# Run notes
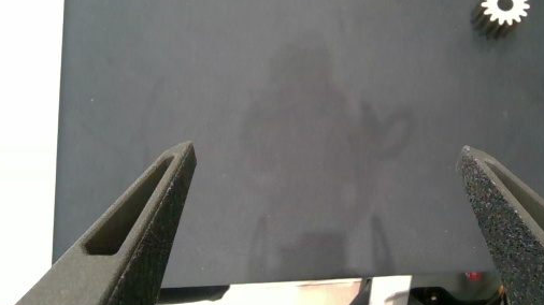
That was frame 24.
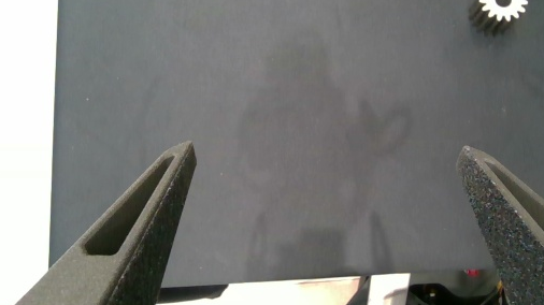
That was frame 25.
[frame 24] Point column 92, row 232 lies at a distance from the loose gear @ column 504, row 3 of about 38.6 cm.
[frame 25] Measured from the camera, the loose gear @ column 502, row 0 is 31.5 cm away.
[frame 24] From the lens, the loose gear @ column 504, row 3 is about 31.7 cm away.
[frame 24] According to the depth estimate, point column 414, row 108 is 33.1 cm from the camera.
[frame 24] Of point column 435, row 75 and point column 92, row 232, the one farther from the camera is point column 435, row 75.
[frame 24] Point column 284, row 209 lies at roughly 33.1 cm from the camera.
